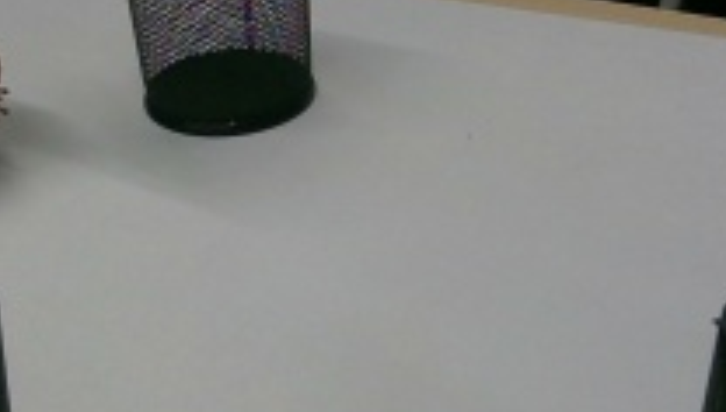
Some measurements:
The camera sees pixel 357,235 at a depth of 28 cm.
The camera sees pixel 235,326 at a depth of 24 cm.
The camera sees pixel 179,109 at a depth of 34 cm.
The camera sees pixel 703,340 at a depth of 23 cm.
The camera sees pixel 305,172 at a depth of 31 cm.
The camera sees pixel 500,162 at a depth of 32 cm.
